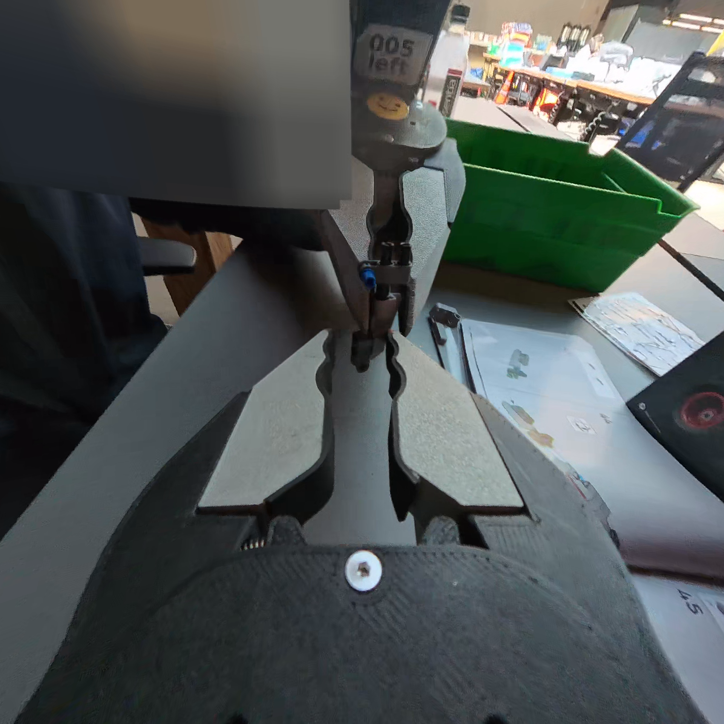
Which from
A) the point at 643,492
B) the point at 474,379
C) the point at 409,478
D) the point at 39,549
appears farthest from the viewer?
the point at 474,379

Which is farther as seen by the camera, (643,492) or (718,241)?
(718,241)

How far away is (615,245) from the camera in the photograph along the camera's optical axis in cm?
30.3

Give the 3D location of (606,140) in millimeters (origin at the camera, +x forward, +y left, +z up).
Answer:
(2891, -2324, 2105)

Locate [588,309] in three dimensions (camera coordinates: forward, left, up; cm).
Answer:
(32.5, -24.2, 5.6)

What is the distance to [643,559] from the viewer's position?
15.5 centimetres

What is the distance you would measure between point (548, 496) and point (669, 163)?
1680 mm

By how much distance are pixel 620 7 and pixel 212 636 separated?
7.558m

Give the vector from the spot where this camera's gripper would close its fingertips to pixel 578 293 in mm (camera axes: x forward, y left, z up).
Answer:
(193, -247, 64)

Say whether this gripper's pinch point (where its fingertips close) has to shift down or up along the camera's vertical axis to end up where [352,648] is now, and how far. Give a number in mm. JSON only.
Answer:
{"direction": "down", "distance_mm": 53}

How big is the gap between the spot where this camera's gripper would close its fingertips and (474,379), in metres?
0.115

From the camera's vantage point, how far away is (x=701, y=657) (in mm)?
134

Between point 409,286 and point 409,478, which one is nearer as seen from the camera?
point 409,478

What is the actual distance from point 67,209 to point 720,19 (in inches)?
293.45

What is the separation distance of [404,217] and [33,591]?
241mm

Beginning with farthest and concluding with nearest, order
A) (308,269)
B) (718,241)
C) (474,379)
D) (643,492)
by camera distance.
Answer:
(718,241) → (308,269) → (474,379) → (643,492)

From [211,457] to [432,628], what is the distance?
0.188 ft

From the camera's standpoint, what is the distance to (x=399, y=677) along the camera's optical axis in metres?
0.039

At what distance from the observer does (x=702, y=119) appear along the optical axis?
3.428 feet

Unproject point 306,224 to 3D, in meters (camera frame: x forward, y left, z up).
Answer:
(0.285, 0.052, 0.129)

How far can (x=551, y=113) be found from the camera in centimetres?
375.5

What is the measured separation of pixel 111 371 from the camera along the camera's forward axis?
243 millimetres

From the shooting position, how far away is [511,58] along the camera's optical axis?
13.847 feet

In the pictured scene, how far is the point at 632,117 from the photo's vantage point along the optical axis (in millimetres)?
2517

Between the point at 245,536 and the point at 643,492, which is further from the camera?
the point at 643,492

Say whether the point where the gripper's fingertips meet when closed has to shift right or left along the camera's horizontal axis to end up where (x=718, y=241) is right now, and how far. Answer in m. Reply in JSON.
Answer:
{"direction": "right", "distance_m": 0.591}

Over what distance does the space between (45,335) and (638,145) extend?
6.251 ft
